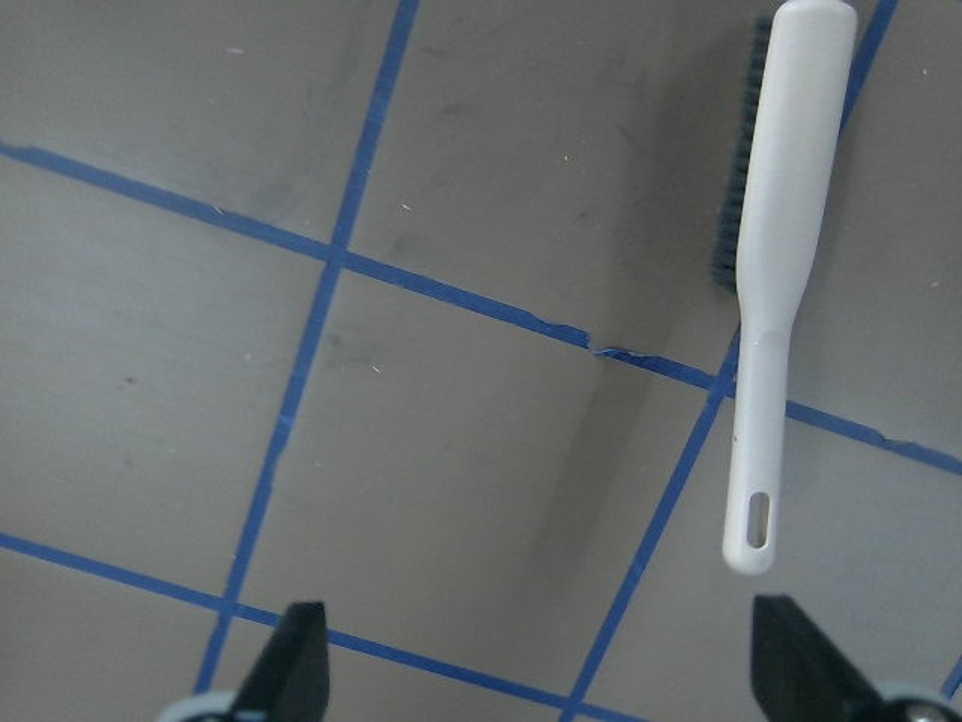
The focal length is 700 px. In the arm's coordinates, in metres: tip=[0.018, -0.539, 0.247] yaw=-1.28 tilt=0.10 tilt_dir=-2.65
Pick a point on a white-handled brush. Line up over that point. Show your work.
White-handled brush: at (776, 226)
Where the gripper would land: (498, 375)
Error right in the image ≈ 0.134 m
Error up in the image ≈ 0.083 m
Image right, in the arm's axes = (cos(yaw), sin(yaw)) = (cos(-1.28), sin(-1.28)) = (0.287, -0.958)
Image up, in the arm's axes = (-sin(yaw), cos(yaw)) = (0.958, 0.287)
Move = error right × image right + error up × image up = 0.134 × (0.287, -0.958) + 0.083 × (0.958, 0.287) = (0.118, -0.105) m
Goal = tip + move = (0.018, -0.539) + (0.118, -0.105) = (0.136, -0.644) m
Length of the move = √(0.118² + (-0.105)²) = 0.158 m
Lined up before moving (within 0.02 m)? 0.158 ≥ 0.02, so no
